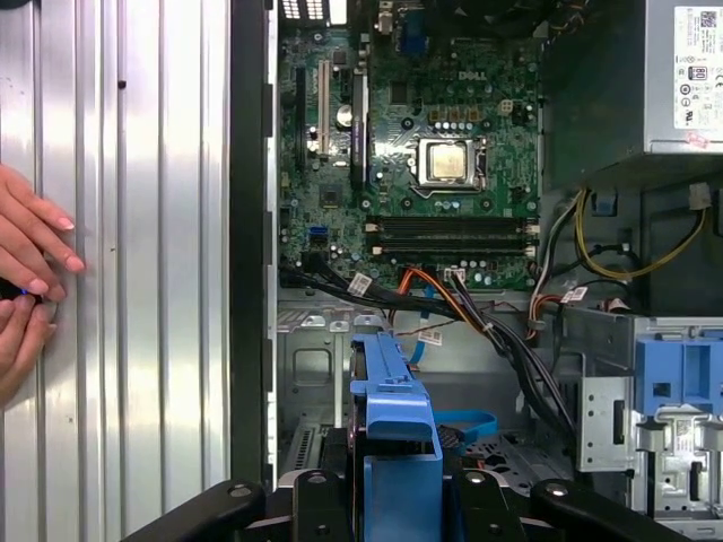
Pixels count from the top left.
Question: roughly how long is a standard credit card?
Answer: A standard credit card is about 85.6 mm long.

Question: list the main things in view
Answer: motherboard, CPU, RAM slots, power supply, cables, blue plastic parts, gripper, hands

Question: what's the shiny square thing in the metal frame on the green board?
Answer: It's the CPU, sitting in its socket.

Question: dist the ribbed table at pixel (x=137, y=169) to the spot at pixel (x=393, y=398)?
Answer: My estimate is 40.9 centimetres.

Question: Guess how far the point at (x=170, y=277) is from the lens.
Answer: Around 43.9 centimetres.

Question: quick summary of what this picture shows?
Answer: A gripper is holding a blue plastic part over an open desktop PC, with a person's hands resting at the left on a ribbed metal surface.

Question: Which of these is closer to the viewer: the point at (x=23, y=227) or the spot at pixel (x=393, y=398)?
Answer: The spot at pixel (x=393, y=398) is closer to the camera.

